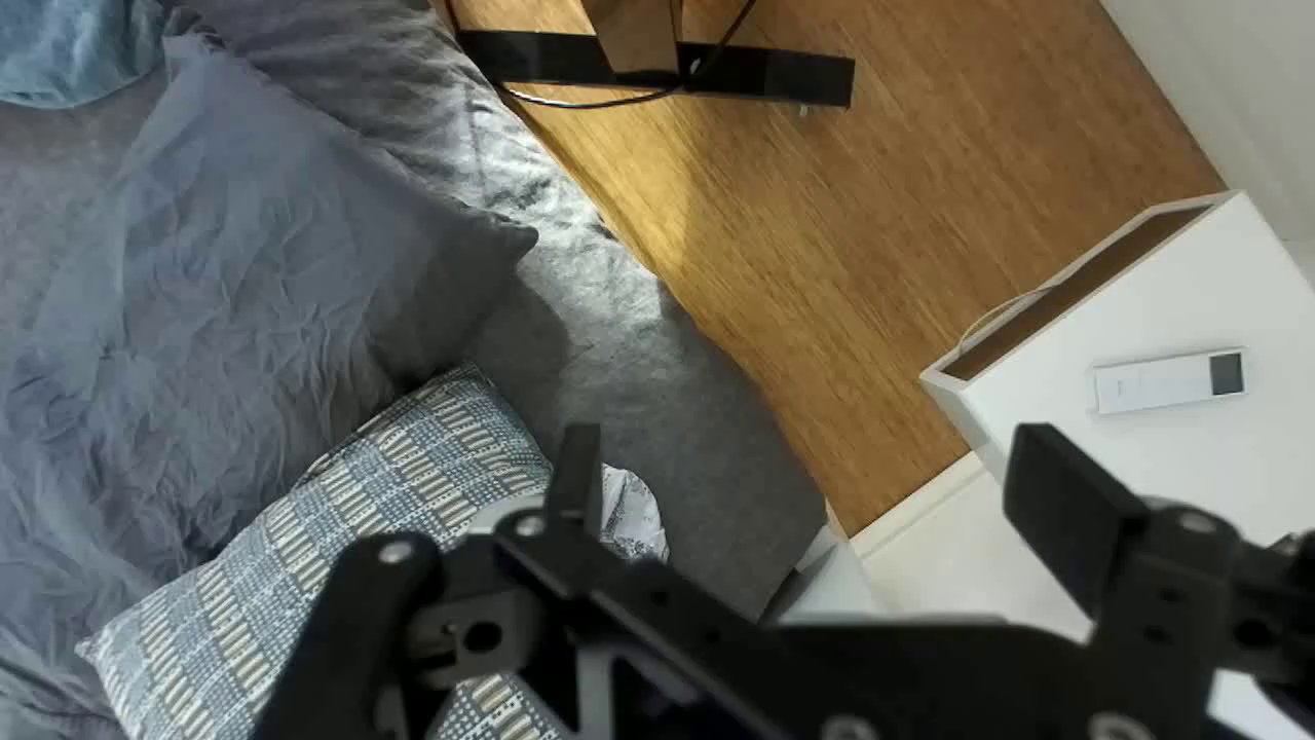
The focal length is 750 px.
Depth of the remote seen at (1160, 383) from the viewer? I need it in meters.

0.663

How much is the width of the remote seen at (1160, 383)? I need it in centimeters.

4.5

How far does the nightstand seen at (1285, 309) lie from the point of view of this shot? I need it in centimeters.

66.2

